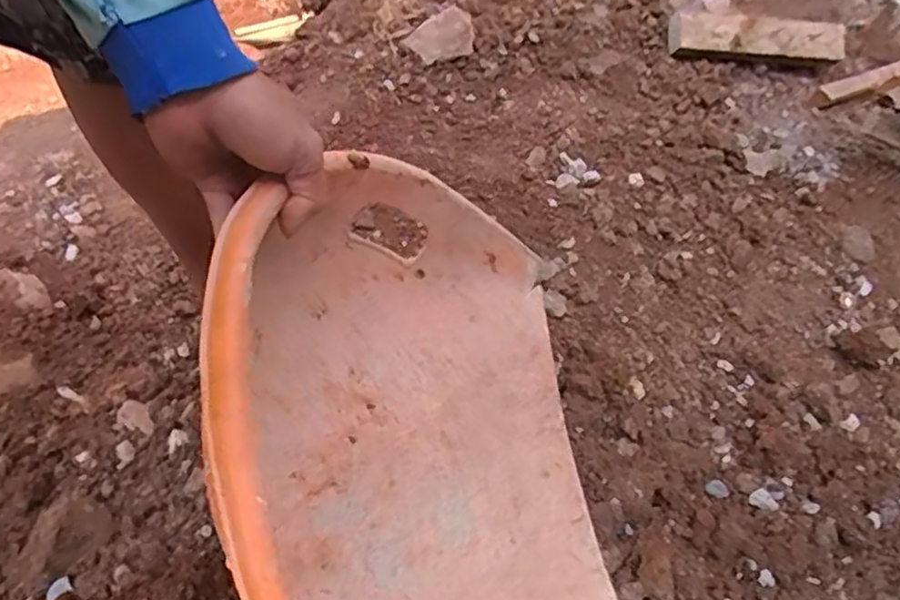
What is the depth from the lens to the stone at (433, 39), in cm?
93.2
